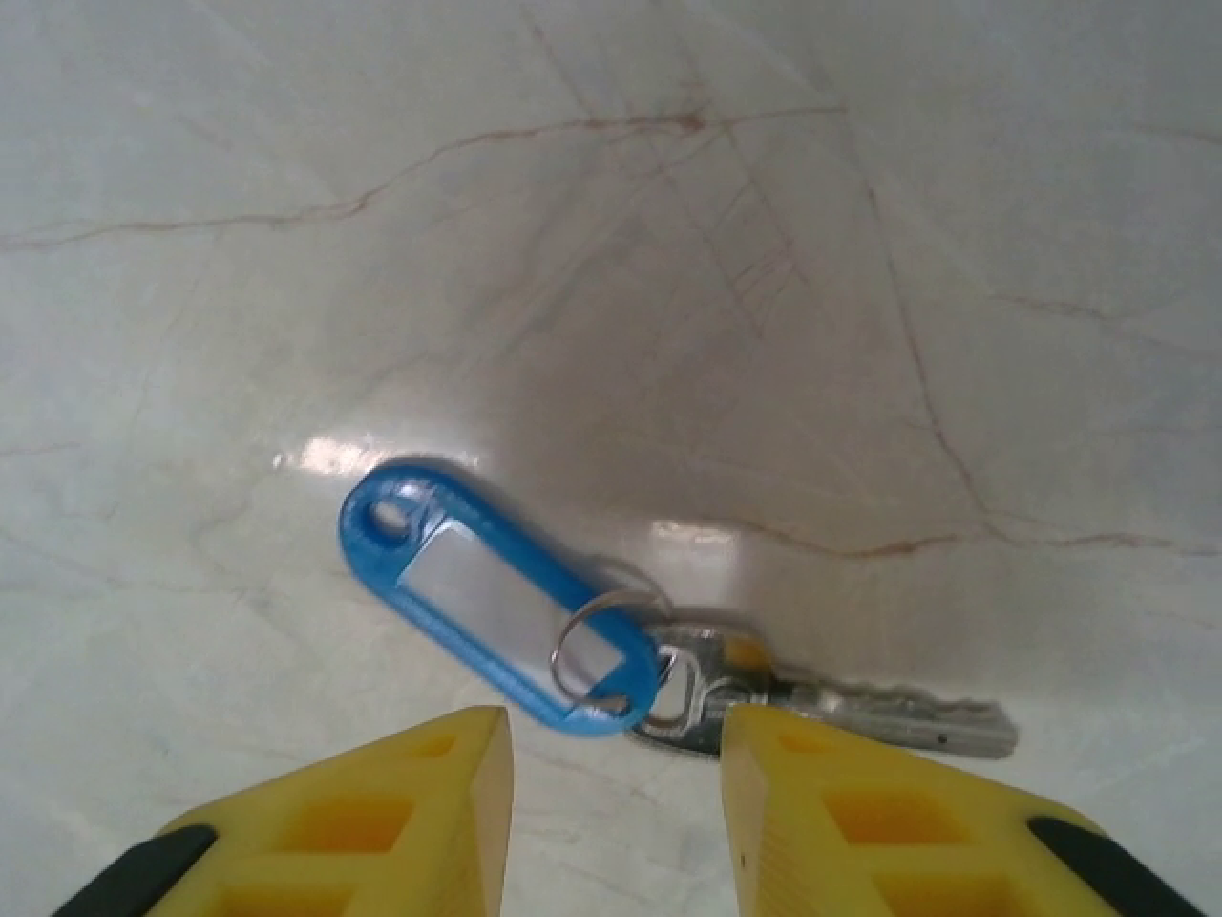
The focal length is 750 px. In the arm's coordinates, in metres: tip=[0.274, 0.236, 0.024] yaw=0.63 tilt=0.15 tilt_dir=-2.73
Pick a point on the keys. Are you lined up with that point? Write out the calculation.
Keys: at (501, 597)
Spot straight below the gripper: (625, 680)
Gap right in the image ~ -0.018 m
Gap up in the image ~ 0.012 m
Image right, in the arm's axes = (cos(yaw), sin(yaw)) = (cos(0.63), sin(0.63)) = (0.808, 0.589)
Image up, in the arm's axes = (-sin(yaw), cos(yaw)) = (-0.589, 0.808)
Move = gap right * image right + gap up * image up = -0.018 * (0.808, 0.589) + 0.012 * (-0.589, 0.808) = (-0.022, -0.001) m
New position = tip + move = (0.274, 0.236) + (-0.022, -0.001) = (0.252, 0.235) m
Length of the move = sqrt((-0.022)**2 + (-0.001)**2) = 0.022 m
Lined up (within 0.02 m)? 0.022 >= 0.02, so no
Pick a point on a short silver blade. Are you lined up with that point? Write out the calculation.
Short silver blade: at (898, 717)
Spot straight below the gripper: (625, 680)
Gap right in the image ~ 0.037 m
Gap up in the image ~ -0.002 m
Image right, in the arm's axes = (cos(yaw), sin(yaw)) = (cos(0.63), sin(0.63)) = (0.808, 0.589)
Image up, in the arm's axes = (-sin(yaw), cos(yaw)) = (-0.589, 0.808)
Move = gap right * image right + gap up * image up = 0.037 * (0.808, 0.589) + (-0.002) * (-0.589, 0.808) = (0.031, 0.020) m
New position = tip + move = (0.274, 0.236) + (0.031, 0.020) = (0.305, 0.256) m
Length of the move = sqrt(0.031**2 + 0.020**2) = 0.037 m
Lined up (within 0.02 m)? 0.037 >= 0.02, so no
